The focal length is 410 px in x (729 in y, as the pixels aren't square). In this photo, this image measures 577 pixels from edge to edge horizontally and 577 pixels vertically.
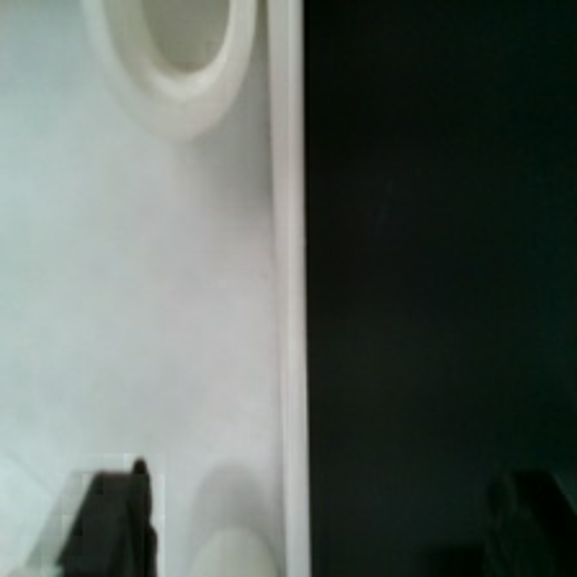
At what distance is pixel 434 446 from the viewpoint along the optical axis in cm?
14.6

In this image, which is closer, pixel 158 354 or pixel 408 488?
pixel 158 354

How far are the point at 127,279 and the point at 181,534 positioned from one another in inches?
2.17

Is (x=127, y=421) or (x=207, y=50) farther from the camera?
(x=127, y=421)

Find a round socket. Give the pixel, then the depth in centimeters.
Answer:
(176, 65), 10.4 centimeters

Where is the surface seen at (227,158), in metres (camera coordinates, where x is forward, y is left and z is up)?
(0.112, 0.018, 0.019)

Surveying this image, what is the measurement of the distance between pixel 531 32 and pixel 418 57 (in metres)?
0.03

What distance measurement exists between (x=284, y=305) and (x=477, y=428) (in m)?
0.08

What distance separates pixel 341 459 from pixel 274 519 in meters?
0.03

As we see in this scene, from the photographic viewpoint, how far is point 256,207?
11.7cm

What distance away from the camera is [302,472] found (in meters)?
0.14

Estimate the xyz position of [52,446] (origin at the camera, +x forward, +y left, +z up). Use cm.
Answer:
(12.7, 7.5, -2.9)

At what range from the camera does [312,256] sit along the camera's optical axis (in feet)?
0.41

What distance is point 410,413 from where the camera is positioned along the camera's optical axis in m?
0.14

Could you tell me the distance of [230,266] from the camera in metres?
0.12

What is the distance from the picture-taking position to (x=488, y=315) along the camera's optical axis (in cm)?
13.7

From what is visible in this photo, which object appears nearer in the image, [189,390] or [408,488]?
[189,390]

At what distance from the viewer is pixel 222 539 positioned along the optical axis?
0.14m
